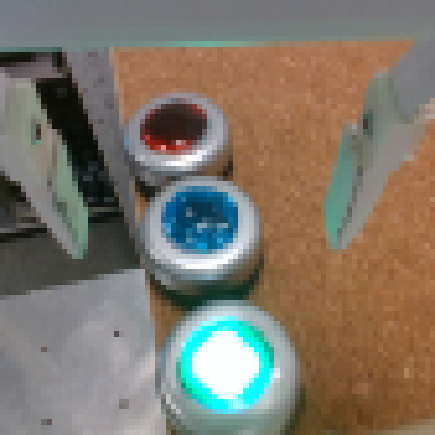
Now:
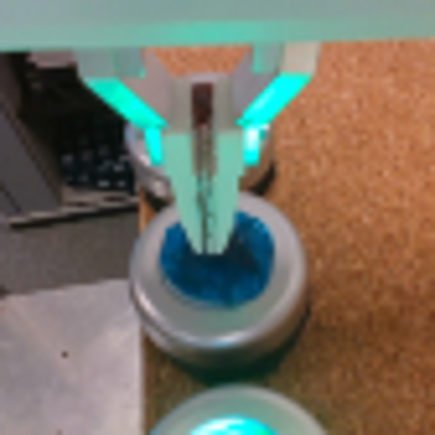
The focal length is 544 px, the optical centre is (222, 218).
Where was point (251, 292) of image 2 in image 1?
[224, 241]
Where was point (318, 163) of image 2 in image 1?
[262, 157]
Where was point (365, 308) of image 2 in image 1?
[301, 253]
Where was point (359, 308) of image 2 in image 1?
[297, 254]
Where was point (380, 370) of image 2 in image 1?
[313, 292]
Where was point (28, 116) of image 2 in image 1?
out of view
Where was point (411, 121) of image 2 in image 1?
[326, 124]
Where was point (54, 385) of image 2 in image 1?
[35, 378]
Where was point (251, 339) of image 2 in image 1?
[227, 272]
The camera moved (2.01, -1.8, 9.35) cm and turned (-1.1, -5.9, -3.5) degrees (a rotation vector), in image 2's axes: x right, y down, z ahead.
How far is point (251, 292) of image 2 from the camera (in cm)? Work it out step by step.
Same point in image 1: (224, 241)
Lens distortion: small
With the camera's turn undone = (224, 241) rotated by (1.1, 5.9, 3.5) degrees = (279, 232)
Parallax in y = 232 - 292 = -60 px
Pixels from centre = 232 - 218 = 14 px
Depth = (focal length × move down - pixels from centre × move ahead) / parallax = (544 × (-1.8) - 14 × 9.35) / (-60) = (-979.2 - 130.9) / (-60) = -1110.1 / (-60) = 18.5 cm
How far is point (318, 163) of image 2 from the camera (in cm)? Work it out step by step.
Same point in image 1: (262, 157)
Lens distortion: small
With the camera's turn undone = (262, 157) rotated by (1.1, 5.9, 3.5) degrees = (323, 150)
Parallax in y = 150 - 163 = -13 px
Pixels from centre = 150 - 218 = -68 px
Depth = (focal length × move down - pixels from centre × move ahead) / parallax = (544 × (-1.8) - (-68) × 9.35) / (-13) = (-979.2 - (-635.8)) / (-13) = -343.4 / (-13) = 26.4 cm
